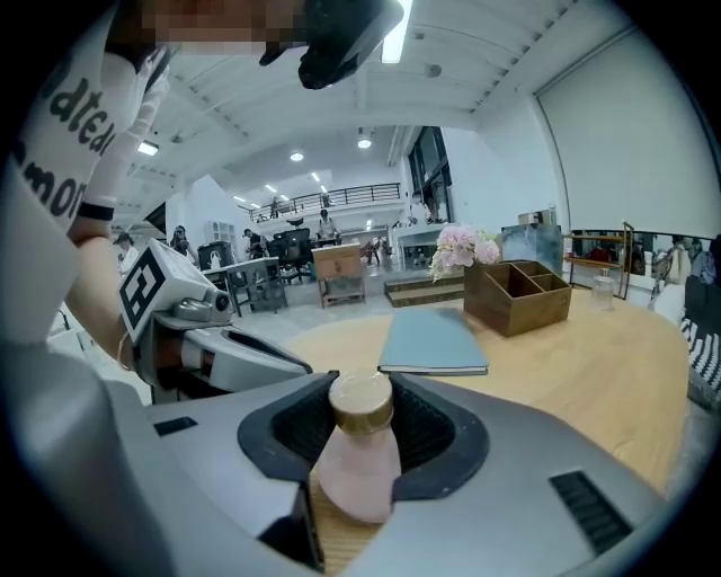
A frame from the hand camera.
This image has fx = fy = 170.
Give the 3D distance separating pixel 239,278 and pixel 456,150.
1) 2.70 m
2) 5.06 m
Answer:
2
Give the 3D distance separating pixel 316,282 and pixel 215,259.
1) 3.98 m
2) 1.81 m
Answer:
2
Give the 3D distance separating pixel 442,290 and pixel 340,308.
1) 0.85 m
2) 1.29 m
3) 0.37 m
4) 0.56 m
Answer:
2
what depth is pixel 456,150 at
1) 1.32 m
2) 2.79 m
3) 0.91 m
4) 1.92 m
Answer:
2
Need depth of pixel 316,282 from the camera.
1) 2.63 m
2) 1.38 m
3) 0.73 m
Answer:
1
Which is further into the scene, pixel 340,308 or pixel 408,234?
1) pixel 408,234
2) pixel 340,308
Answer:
1
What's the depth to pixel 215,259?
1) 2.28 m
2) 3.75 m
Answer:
1
